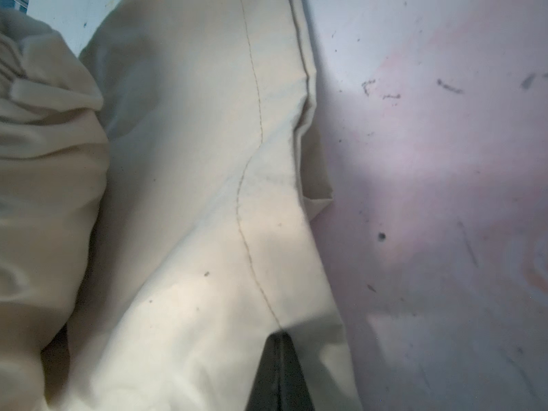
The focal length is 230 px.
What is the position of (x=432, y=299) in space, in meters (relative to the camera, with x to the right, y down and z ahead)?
(0.057, 0.032, 0.083)

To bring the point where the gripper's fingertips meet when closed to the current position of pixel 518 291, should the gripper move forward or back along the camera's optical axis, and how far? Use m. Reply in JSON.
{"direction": "back", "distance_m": 0.021}

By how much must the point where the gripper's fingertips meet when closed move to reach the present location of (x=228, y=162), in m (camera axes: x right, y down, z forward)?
(-0.022, -0.073, 0.023)

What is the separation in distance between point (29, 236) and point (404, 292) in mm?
177

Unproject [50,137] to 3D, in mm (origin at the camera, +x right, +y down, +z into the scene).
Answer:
(-115, -33, 121)

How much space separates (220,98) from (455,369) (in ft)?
0.491

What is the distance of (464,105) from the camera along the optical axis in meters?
0.086

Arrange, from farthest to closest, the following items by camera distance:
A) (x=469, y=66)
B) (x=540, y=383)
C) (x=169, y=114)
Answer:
(x=169, y=114), (x=469, y=66), (x=540, y=383)

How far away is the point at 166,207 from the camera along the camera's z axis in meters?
0.132

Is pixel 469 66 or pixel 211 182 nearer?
pixel 469 66

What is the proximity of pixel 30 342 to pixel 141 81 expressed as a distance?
0.527 ft

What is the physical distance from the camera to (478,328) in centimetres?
7.5

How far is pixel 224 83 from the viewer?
129mm

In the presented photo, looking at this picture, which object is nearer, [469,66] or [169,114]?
[469,66]

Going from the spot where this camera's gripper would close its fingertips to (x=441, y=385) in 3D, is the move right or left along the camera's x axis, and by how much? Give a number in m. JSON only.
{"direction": "right", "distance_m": 0.059}

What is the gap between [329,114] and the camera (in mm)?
109

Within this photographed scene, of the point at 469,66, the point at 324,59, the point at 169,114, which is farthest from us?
the point at 169,114

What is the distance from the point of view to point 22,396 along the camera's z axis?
0.390 feet

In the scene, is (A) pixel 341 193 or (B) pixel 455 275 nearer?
(B) pixel 455 275

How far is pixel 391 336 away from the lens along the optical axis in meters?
0.087

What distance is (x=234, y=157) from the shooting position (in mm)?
115

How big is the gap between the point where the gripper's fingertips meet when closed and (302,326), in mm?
17

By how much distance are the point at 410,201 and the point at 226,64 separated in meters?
0.115

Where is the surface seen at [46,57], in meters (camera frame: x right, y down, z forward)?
(-0.120, -0.073, 0.125)

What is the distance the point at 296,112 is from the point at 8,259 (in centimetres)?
15.3

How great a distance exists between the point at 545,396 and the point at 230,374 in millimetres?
105

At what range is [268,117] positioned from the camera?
4.44 inches
